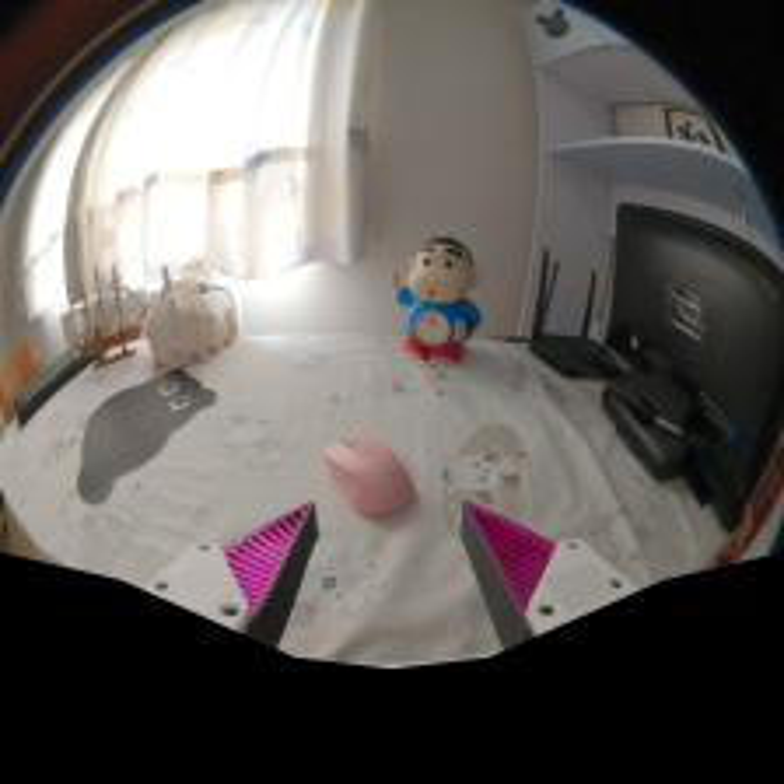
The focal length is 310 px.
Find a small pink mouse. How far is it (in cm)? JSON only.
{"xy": [369, 470], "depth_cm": 27.9}
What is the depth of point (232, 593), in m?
0.07
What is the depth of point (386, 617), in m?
0.18
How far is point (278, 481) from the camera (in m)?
0.30
